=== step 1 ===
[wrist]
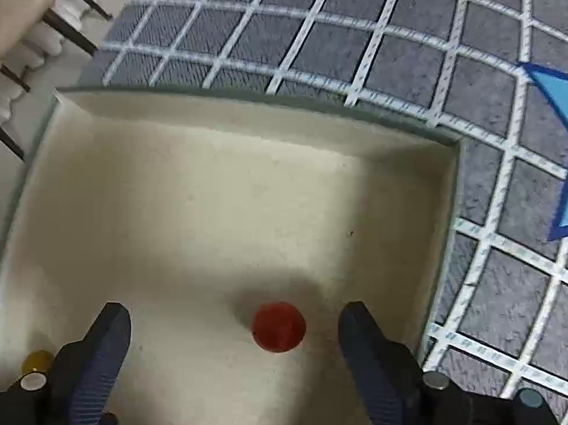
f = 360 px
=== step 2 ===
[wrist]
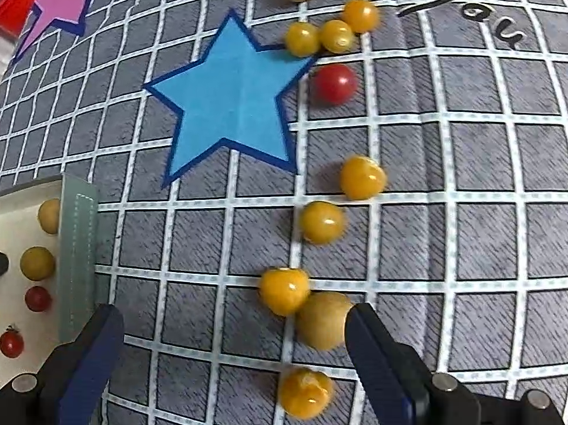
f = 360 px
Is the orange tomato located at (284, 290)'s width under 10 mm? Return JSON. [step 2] {"estimate": false}
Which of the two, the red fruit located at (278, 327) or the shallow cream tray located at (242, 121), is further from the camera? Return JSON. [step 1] {"estimate": "shallow cream tray"}
